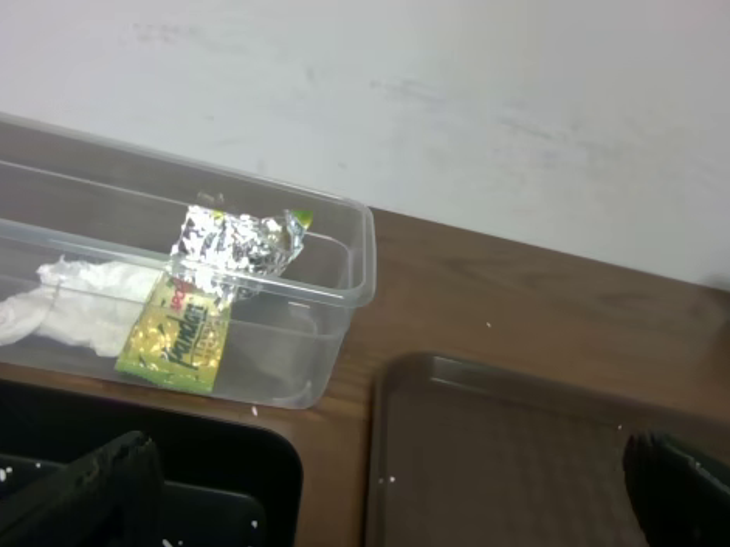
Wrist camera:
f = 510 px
**Question:** Figure out whether the black tray located at (31, 425) lies left or right of the hand.
(1) left (2) right
**Answer:** 1

**Question:** how far ahead of the gripper tips is the black tray located at (31, 425) along its axis
(1) 6.2 centimeters (2) 11.2 centimeters
**Answer:** 2

